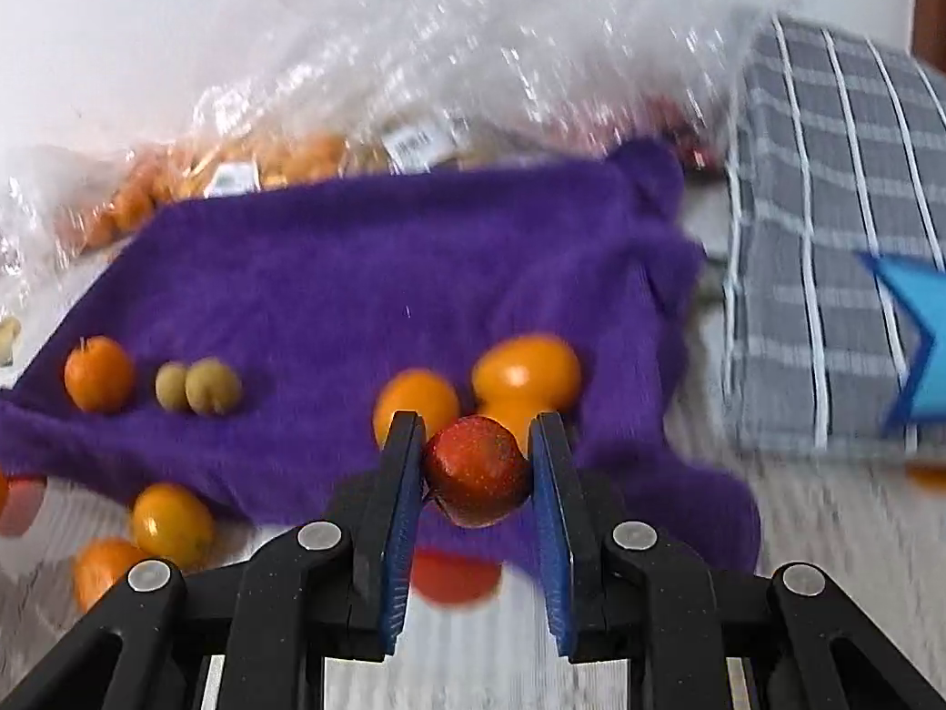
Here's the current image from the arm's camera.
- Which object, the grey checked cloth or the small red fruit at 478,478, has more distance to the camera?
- The grey checked cloth.
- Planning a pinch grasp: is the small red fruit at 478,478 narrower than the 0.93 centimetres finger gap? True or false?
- False.
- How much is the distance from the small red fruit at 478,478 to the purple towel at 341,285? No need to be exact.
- 23 centimetres.
